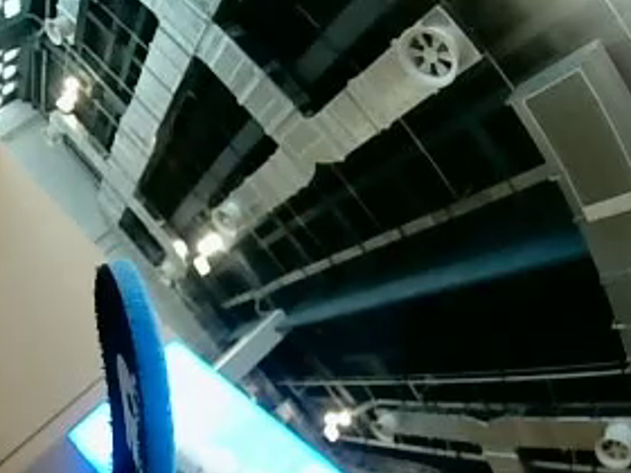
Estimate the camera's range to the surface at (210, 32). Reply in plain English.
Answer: 19.1 ft, roughly.
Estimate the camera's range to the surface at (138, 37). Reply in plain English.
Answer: 21.8 ft, roughly.
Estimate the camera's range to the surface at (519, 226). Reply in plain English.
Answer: 18.3 ft, roughly.
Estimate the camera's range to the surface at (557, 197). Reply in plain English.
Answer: 16.8 ft, roughly.
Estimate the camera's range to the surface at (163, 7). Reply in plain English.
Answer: 19.3 ft, roughly.
